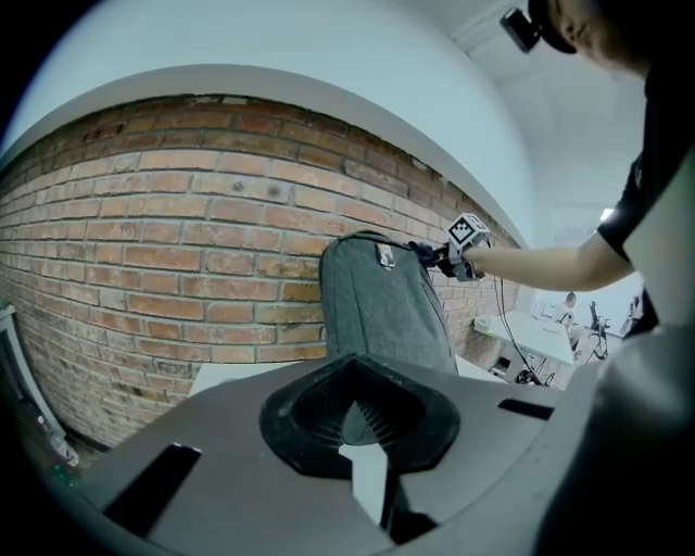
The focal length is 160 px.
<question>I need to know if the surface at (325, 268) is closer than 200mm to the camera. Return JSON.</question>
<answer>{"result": false}</answer>
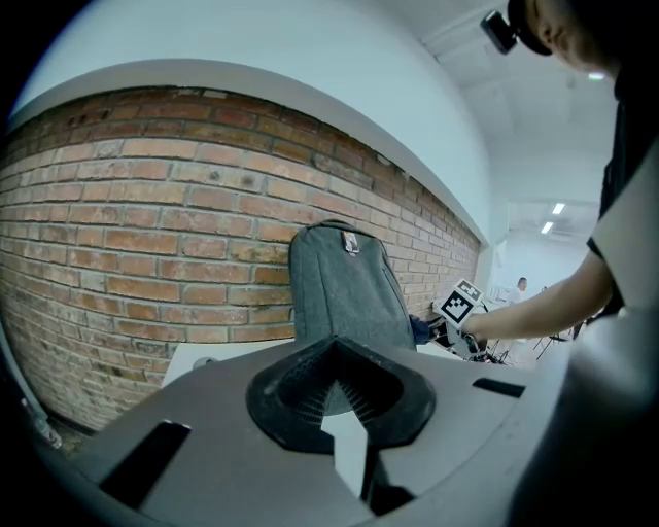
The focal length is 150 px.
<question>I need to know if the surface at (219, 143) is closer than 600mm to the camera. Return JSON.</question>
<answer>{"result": true}</answer>
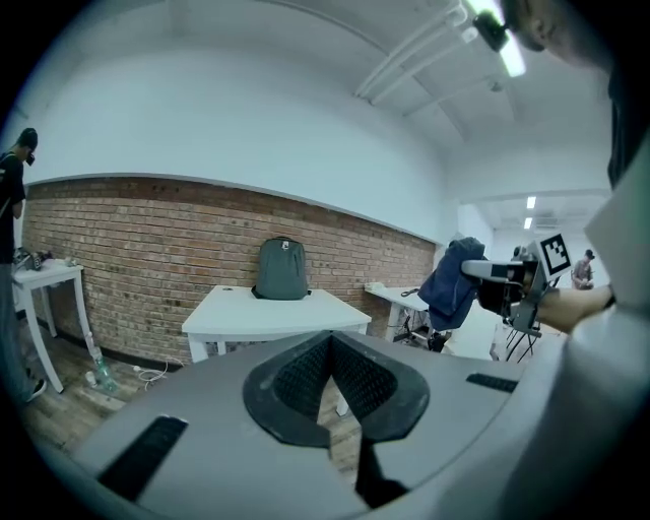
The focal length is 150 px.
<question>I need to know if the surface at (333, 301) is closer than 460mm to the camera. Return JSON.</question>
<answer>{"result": false}</answer>
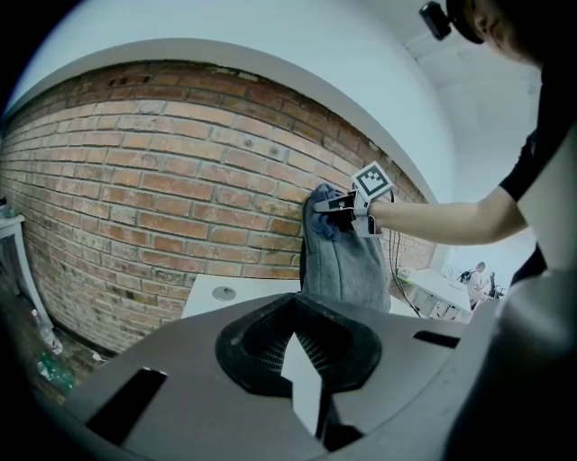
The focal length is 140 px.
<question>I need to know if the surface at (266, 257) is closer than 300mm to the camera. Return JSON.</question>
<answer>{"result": false}</answer>
